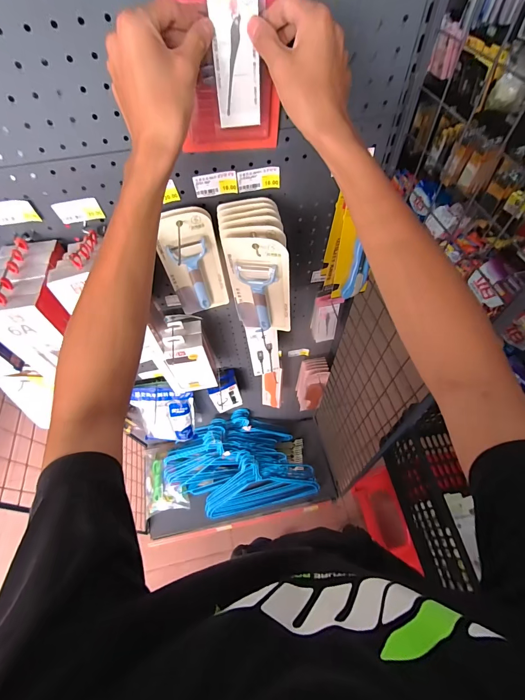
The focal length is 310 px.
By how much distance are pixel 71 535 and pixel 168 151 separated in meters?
0.306

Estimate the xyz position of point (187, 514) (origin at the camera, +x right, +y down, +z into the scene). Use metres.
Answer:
(-0.294, 0.650, 1.233)

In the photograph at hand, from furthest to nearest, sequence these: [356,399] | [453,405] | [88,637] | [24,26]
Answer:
[356,399] > [24,26] > [453,405] > [88,637]

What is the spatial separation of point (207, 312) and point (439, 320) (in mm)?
512

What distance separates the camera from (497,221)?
150.1cm

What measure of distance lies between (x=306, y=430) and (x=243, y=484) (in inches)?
13.69

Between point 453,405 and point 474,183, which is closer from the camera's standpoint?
point 453,405

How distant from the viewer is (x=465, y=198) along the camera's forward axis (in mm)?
1785

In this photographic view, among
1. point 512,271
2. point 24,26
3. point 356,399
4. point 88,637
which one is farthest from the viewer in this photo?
point 512,271

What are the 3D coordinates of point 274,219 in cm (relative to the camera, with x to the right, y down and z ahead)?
(1.6, -18.1, 43.4)

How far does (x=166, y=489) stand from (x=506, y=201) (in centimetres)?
198.5

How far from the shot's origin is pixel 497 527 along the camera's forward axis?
0.213 m

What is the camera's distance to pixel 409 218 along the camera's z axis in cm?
26.5

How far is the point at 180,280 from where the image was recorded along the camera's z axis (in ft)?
1.744

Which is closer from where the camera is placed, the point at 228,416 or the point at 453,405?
the point at 453,405

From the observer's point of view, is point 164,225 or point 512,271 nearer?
point 164,225

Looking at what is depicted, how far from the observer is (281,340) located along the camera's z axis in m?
0.862

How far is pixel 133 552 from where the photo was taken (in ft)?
0.829

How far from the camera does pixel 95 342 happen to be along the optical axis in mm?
268

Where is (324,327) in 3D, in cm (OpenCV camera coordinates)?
(14.1, -5.0, 71.3)

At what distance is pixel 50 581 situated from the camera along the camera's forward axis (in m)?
0.195

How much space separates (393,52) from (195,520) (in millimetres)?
1402

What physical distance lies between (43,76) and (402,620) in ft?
1.917
